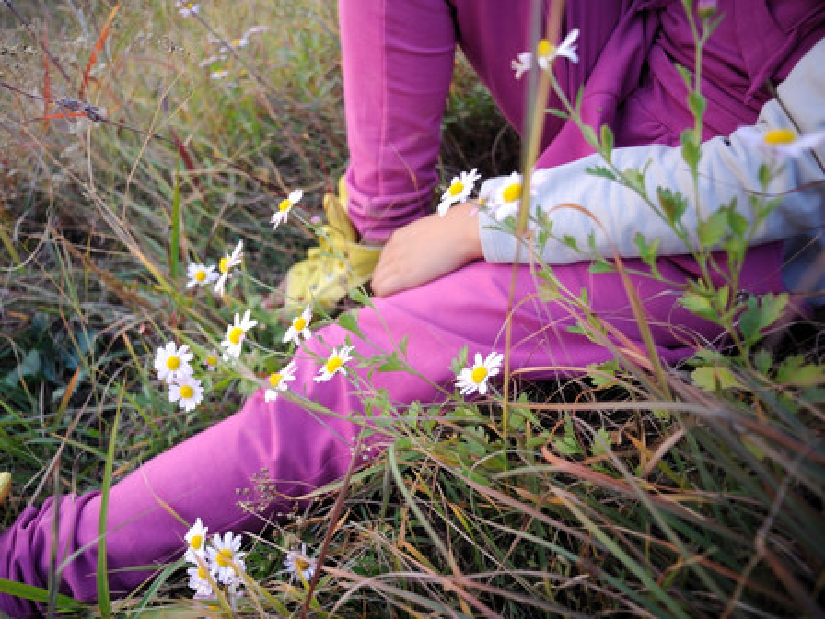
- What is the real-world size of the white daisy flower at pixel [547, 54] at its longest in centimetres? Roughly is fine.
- 4 cm.
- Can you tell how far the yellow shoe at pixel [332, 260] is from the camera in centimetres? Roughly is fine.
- 78 cm.
